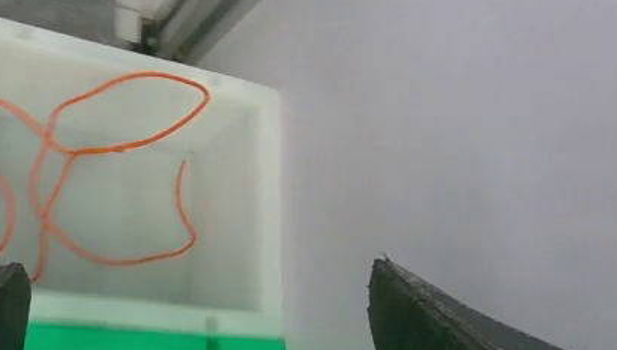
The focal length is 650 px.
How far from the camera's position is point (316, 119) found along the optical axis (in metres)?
0.289

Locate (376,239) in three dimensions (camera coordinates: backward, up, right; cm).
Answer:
(-24.5, -2.4, 2.4)

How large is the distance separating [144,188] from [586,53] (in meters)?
0.230

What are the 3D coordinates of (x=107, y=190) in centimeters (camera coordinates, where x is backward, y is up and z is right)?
(-33.3, -0.8, -10.7)

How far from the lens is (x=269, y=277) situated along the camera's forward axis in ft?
0.958

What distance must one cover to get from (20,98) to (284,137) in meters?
0.123

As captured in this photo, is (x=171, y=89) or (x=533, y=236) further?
(x=171, y=89)

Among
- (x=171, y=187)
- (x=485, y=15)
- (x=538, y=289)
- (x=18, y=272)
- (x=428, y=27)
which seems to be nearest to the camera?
(x=18, y=272)

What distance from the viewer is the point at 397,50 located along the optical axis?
0.826ft

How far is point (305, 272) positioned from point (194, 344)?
2.21 inches

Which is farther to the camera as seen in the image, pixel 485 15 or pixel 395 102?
pixel 395 102

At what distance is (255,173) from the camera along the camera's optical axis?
1.010 ft

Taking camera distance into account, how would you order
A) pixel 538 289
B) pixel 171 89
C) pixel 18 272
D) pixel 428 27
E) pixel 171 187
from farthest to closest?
pixel 171 187 > pixel 171 89 > pixel 428 27 > pixel 538 289 > pixel 18 272

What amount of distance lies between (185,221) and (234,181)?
5.0 cm

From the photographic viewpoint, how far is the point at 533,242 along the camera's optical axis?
19.1cm

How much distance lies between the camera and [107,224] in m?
0.328

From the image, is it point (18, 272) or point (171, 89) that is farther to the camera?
point (171, 89)

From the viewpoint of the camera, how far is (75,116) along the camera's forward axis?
0.987 feet

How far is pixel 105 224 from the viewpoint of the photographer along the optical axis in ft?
1.075

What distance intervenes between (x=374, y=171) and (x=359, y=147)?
0.014 meters

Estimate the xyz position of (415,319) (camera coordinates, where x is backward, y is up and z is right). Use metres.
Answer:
(-0.123, -0.027, 0.019)

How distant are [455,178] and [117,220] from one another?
0.615 ft

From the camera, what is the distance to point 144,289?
33.0cm
